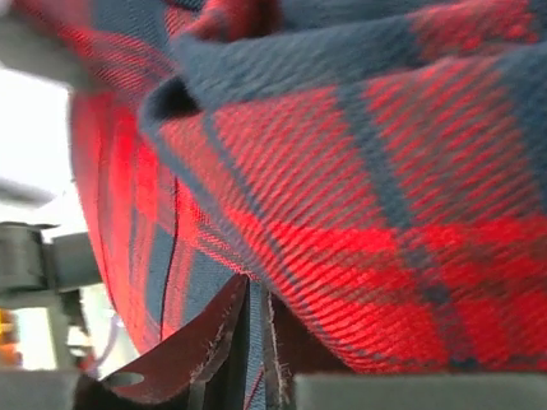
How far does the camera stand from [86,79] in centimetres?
18.0

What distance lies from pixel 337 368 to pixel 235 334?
0.023m

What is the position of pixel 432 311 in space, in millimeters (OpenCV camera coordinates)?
(31, 21, 98)

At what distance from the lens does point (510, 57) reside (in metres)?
0.085

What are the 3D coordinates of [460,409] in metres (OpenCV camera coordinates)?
(0.012, 0.013, 0.032)

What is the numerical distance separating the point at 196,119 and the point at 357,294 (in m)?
0.054

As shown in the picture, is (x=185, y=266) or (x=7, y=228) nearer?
(x=185, y=266)

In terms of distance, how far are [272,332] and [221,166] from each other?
0.040 metres

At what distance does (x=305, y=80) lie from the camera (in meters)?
0.101

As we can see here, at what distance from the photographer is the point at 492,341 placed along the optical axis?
0.319 feet

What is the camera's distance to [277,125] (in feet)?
0.339

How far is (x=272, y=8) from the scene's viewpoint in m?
0.139

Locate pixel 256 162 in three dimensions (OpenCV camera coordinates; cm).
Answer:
(-0.3, -0.9, 10.7)

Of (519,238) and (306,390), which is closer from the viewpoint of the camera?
(306,390)

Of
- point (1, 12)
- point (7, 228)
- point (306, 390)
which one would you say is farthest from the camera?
point (7, 228)

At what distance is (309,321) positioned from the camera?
10.8 centimetres

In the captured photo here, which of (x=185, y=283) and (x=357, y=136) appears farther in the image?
(x=185, y=283)

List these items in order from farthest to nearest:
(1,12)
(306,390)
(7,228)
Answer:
(7,228)
(1,12)
(306,390)

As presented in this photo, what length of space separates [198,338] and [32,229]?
510 mm

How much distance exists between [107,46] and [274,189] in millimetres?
106

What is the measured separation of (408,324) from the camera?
10.0 cm

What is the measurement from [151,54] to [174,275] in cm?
8.0

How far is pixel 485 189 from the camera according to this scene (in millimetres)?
89
